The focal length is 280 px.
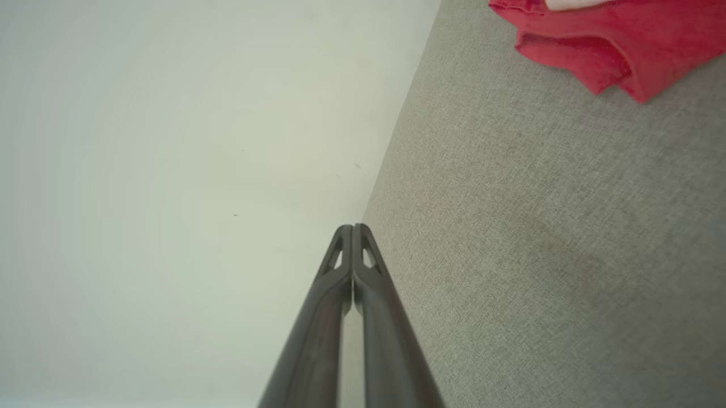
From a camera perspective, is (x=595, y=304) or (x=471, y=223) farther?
(x=471, y=223)

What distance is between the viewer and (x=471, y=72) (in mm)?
258

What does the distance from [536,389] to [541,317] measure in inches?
1.47

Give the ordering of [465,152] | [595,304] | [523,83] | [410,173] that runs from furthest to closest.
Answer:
1. [410,173]
2. [465,152]
3. [523,83]
4. [595,304]

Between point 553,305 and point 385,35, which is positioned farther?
point 385,35

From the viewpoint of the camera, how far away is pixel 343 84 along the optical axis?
0.491 meters

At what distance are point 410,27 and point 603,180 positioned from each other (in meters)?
0.487

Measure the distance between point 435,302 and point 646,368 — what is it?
5.49 inches

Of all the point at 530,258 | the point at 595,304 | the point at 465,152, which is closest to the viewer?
the point at 595,304

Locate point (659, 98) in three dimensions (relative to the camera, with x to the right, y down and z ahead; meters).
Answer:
(0.128, -0.055, 0.113)

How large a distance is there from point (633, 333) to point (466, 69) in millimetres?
252

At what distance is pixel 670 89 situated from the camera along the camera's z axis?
0.365 ft

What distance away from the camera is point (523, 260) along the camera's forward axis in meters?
0.163

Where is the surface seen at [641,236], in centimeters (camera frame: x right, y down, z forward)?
(11.8, 0.5, 11.3)

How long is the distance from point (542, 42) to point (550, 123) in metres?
0.049

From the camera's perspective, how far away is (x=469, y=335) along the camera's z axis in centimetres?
19.2

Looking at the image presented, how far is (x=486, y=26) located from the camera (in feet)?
0.821

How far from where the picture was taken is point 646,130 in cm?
11.6

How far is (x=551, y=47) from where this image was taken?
0.507ft

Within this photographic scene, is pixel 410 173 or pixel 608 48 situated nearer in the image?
pixel 608 48

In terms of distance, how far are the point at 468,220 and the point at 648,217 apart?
4.33 inches

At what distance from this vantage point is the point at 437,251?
247 mm

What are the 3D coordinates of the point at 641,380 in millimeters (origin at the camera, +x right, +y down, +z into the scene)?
(112, 62, 105)
